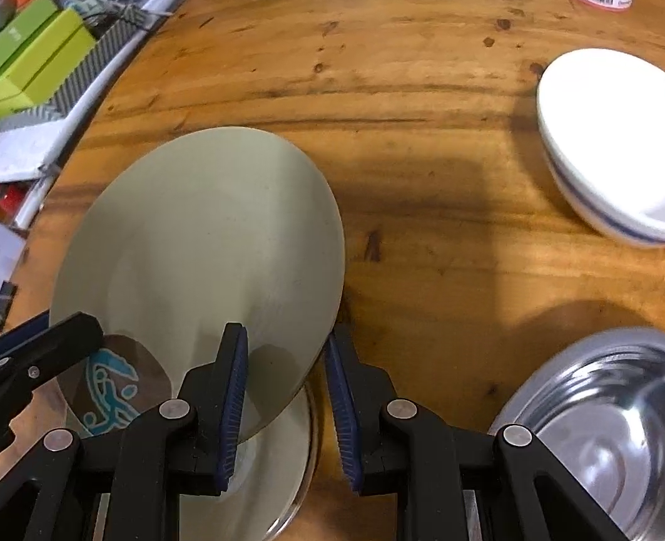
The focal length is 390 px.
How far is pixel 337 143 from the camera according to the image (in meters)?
0.24

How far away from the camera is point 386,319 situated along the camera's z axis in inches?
7.36

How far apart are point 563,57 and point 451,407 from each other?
0.589 feet

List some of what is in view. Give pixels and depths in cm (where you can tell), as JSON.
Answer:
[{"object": "plate", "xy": [208, 248], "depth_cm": 15.5}, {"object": "steel bowl", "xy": [620, 443]}]

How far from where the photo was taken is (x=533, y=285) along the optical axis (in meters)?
0.17

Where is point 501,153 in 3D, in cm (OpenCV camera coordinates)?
(10.3, -6.7, 20.7)

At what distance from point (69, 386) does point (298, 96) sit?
0.25 meters

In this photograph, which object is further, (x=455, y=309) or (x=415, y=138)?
(x=415, y=138)

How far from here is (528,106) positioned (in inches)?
8.48

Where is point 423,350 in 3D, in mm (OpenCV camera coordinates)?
(44, 38, 176)

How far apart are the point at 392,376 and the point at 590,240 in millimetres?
128

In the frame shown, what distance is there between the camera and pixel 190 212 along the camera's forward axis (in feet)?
0.53

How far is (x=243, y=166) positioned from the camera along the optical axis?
15.7cm

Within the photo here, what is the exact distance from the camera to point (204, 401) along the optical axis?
82 mm

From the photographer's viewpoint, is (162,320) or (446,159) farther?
(446,159)

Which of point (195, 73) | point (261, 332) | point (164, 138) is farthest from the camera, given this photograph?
point (195, 73)

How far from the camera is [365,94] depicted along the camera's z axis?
0.830 ft

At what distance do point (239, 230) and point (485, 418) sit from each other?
0.14 metres
